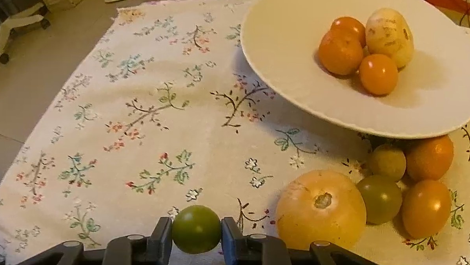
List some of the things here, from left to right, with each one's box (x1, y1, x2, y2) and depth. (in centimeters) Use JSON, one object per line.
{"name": "large yellow tomato", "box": [276, 170, 366, 250], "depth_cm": 13.5}
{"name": "orange tomato", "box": [318, 28, 364, 75], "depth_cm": 19.5}
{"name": "orange tomato", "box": [331, 17, 366, 48], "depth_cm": 20.7}
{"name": "orange tomato", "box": [359, 54, 398, 96], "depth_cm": 17.4}
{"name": "orange tomato", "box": [401, 180, 451, 239], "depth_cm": 12.8}
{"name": "orange tomato", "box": [406, 135, 454, 181], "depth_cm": 13.6}

